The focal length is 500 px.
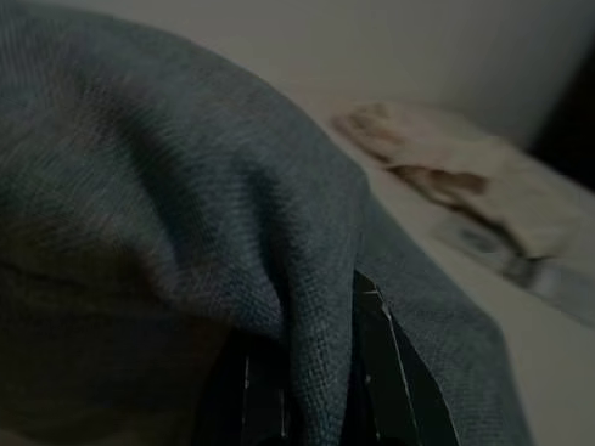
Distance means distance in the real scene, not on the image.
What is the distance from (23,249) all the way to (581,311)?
63.5cm

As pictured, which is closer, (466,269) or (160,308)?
(160,308)

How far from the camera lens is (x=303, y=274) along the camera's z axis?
71 mm

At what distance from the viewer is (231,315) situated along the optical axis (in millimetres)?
70

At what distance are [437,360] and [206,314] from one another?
0.063m

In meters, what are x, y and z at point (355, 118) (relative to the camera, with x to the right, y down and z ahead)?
(0.096, -0.174, 0.836)

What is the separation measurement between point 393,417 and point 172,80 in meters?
0.063

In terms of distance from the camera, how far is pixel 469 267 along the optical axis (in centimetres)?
58.1

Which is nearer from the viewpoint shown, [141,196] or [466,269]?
[141,196]

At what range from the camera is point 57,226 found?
0.225 feet

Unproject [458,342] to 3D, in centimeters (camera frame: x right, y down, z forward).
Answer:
(3.9, 2.9, 12.2)

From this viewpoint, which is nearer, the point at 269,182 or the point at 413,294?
the point at 269,182

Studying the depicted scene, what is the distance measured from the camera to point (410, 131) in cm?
79.7

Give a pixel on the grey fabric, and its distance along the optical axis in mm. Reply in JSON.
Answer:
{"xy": [124, 233], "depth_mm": 70}

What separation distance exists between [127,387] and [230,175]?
0.178ft

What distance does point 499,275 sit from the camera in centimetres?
59.1

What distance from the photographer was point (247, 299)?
0.229 feet

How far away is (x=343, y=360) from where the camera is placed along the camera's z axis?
0.071 m
